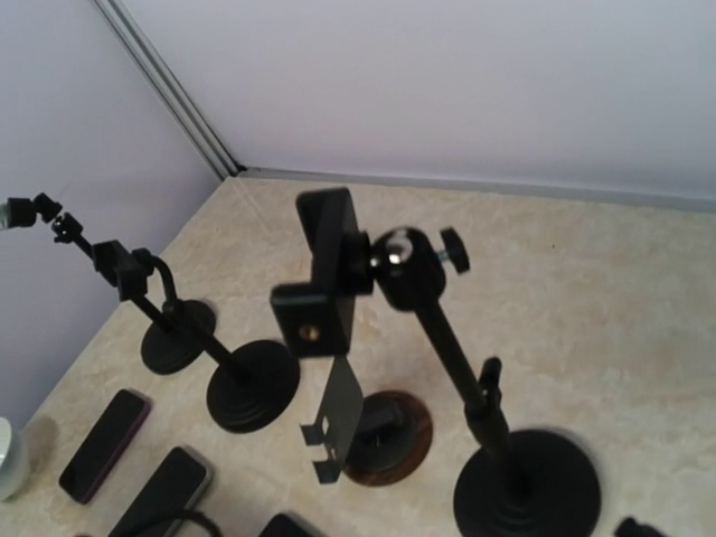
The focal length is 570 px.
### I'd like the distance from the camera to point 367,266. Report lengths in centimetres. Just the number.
22.8

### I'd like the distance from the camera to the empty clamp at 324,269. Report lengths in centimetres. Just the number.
21.1

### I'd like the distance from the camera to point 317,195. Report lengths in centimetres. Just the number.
24.8

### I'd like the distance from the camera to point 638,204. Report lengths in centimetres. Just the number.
56.9

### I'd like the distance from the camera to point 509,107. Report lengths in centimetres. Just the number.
60.0

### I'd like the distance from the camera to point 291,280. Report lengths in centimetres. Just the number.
71.5

